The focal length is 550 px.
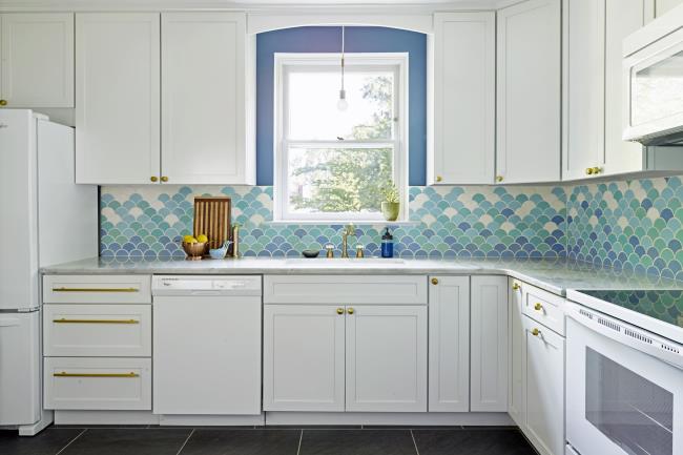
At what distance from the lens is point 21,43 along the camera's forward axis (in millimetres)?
3215

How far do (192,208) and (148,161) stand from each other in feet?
1.52

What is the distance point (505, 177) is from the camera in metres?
3.17

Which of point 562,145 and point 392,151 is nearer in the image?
point 562,145

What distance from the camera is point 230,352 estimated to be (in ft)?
9.64

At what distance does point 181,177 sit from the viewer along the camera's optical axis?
3.25 meters

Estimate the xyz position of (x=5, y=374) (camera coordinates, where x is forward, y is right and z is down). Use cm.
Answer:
(287, -176, 77)

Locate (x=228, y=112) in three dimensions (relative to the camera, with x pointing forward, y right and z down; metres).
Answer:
(3.23, -0.67, -0.68)

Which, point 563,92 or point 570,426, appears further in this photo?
point 563,92

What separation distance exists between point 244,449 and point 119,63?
90.1 inches

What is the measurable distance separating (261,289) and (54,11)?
2.07 m

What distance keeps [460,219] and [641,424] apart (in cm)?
202

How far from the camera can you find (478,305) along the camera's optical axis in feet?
9.67

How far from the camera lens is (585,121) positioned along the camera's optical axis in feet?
8.67

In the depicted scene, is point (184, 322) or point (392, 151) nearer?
point (184, 322)

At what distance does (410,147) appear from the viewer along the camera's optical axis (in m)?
3.56

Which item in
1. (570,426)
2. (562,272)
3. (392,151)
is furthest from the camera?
(392,151)

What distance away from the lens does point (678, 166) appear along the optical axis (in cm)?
212

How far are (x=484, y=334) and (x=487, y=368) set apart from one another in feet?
0.60

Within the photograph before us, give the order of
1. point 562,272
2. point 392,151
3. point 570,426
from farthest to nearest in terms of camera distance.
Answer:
1. point 392,151
2. point 562,272
3. point 570,426

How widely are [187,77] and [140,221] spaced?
100 cm

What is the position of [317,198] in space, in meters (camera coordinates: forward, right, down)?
(3.68, -0.16, -0.20)

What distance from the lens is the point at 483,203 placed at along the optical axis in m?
3.55
